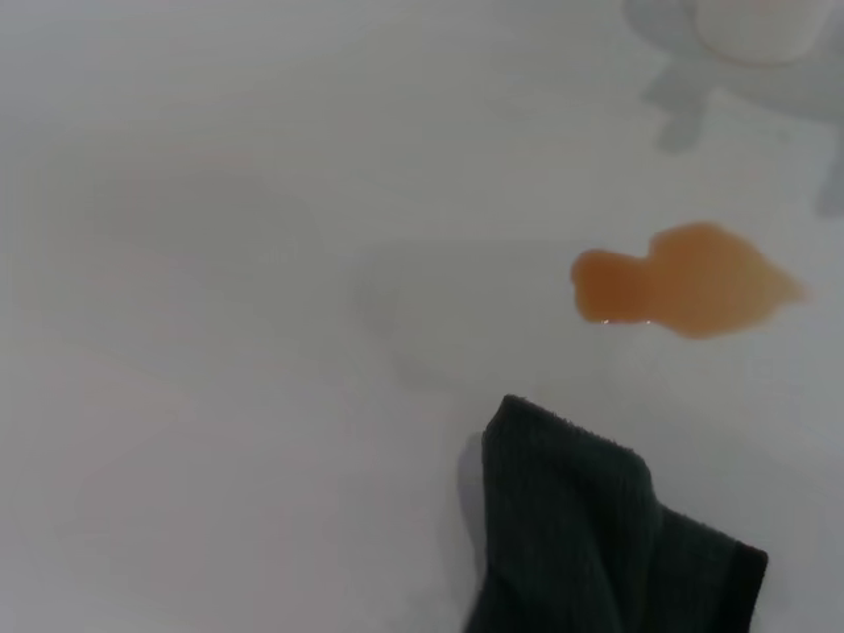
(1) Please estimate the real-world length of the stains, taking its longest visible dimension. Use cm. Round it. Don't use digits.
Solution: eight centimetres
(2) depth check: the stains vs the raised rag, which is farther
Solution: the stains
